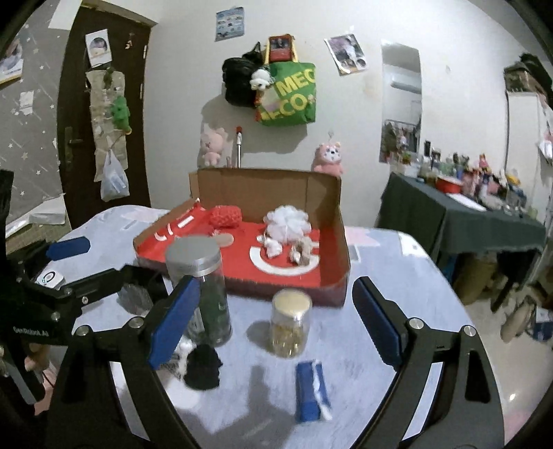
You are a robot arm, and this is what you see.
Question: I want to know how far the small jar at (290, 325) is from the camera.
Answer: Approximately 18.8 cm

Question: the surface at (148, 137) or the scrunchie at (202, 366) nearer to camera
Answer: The scrunchie at (202, 366)

Question: Give me the range from the camera to the blue packet at (311, 390).
Answer: Approximately 15.7 cm

Question: What's the distance between the scrunchie at (202, 366) and the blue packet at (311, 390)?
Answer: Approximately 11.0 cm

